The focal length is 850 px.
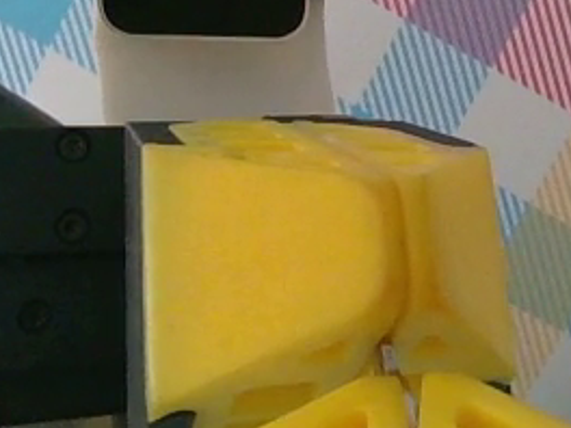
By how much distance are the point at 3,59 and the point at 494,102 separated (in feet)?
1.422

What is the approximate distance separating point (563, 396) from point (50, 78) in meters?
0.538

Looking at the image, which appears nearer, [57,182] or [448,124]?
[57,182]

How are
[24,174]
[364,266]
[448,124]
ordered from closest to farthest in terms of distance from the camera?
[364,266], [24,174], [448,124]

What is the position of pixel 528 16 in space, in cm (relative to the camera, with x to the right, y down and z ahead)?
(20.8, -16.8, 69.6)

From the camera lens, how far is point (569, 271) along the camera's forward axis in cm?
73.8

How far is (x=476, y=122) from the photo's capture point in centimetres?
72.2

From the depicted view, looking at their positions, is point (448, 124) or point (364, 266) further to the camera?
point (448, 124)

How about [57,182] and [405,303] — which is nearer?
[405,303]

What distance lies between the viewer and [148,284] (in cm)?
10.9

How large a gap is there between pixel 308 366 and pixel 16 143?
8.6 cm

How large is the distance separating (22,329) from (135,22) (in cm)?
6.2

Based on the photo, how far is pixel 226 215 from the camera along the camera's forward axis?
0.103m

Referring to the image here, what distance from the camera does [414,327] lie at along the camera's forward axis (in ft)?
0.315

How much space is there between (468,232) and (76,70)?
70.9 centimetres

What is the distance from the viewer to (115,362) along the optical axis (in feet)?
0.544

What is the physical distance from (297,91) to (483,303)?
96 millimetres

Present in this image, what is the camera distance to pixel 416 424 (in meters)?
0.081

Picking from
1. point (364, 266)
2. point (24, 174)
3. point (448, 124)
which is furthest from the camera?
point (448, 124)

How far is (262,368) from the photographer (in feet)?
0.326

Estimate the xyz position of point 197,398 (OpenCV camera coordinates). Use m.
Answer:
(-0.010, 0.021, 0.103)

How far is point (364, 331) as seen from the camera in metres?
0.095

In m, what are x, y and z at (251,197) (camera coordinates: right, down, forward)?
(-0.004, -0.002, 0.102)
